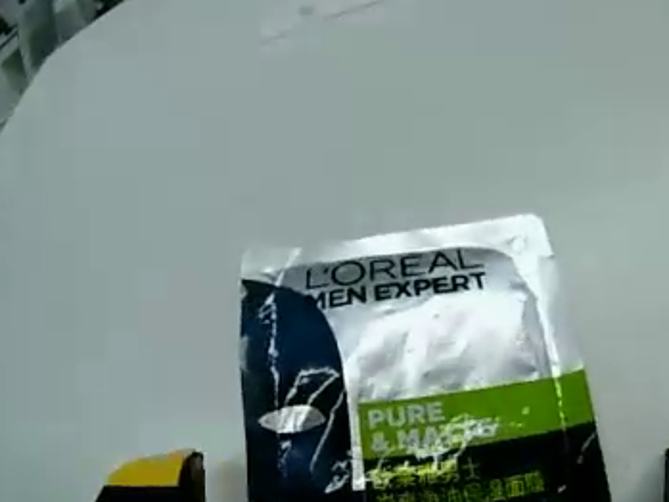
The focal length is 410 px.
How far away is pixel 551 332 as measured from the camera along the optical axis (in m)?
0.120

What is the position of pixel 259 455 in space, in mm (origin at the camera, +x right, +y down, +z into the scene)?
(-28, 66, 121)

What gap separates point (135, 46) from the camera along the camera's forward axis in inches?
15.53

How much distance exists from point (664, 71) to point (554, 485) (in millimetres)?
255

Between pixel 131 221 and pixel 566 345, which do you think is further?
pixel 131 221

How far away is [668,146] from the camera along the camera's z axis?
147mm

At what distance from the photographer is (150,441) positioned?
0.454ft

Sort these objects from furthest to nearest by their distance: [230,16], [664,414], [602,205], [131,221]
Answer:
[230,16] → [131,221] → [602,205] → [664,414]

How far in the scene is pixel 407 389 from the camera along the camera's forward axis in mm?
122

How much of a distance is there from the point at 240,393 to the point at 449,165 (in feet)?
0.414

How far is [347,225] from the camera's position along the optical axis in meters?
0.166

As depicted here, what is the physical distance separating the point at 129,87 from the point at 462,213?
329mm

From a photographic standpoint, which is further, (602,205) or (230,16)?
(230,16)

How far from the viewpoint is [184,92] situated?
0.274 metres

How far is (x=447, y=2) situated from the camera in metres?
0.264

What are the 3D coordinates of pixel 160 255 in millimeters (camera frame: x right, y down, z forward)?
(-87, 1, 187)

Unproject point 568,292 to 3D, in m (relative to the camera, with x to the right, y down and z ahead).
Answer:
(0.082, 0.014, 0.126)

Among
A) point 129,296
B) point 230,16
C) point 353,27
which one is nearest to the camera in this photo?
point 129,296

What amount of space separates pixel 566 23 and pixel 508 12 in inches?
1.70

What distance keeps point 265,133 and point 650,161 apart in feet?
0.651

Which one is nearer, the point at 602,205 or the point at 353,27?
the point at 602,205

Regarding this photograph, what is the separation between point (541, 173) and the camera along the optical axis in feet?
0.512

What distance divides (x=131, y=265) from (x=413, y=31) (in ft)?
0.734
